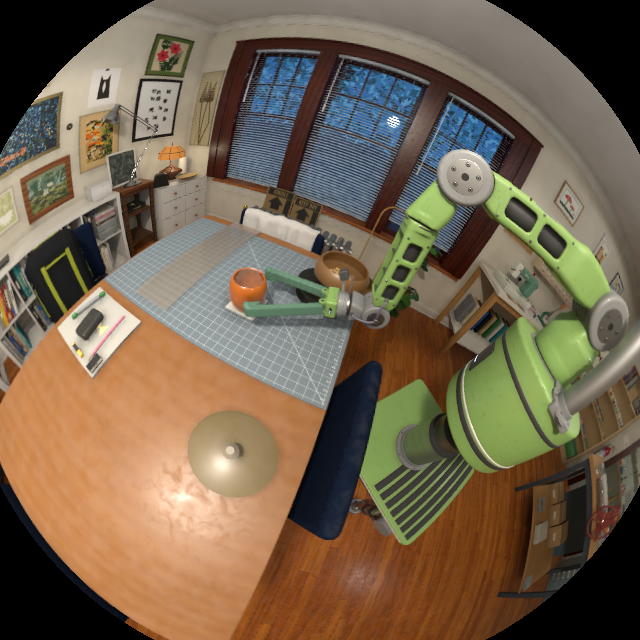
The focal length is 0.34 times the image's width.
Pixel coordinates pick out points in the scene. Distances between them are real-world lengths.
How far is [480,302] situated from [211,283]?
236.2 centimetres

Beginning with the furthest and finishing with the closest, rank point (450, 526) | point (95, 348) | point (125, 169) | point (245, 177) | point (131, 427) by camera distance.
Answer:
point (245, 177) > point (125, 169) > point (450, 526) > point (95, 348) > point (131, 427)

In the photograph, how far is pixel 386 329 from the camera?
1911 mm

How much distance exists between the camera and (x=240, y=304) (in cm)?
55.1

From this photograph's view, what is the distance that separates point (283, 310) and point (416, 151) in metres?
1.78

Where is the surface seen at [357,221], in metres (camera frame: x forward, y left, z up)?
(1.929, -0.362, 0.951)

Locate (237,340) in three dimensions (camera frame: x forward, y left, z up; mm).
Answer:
(536, 215, -53)

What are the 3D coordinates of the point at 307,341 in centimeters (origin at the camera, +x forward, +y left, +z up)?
(60.5, 3.5, -6.0)

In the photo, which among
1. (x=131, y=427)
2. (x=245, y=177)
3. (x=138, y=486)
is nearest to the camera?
(x=138, y=486)

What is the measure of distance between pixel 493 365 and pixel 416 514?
624 mm

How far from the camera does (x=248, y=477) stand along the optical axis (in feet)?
1.06

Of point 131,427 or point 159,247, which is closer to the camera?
point 131,427

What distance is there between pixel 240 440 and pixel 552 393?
60.7 cm

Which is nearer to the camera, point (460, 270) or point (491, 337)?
point (460, 270)

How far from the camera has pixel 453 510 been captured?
0.90 metres

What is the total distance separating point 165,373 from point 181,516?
324 mm

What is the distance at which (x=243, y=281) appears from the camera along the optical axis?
0.61m

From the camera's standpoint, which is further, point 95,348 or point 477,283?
point 477,283

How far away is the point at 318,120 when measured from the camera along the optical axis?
1342 millimetres

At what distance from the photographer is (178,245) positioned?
0.71 metres

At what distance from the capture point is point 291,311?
1.734 feet

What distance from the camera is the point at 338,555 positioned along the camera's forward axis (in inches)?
25.64

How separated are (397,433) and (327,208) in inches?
77.58
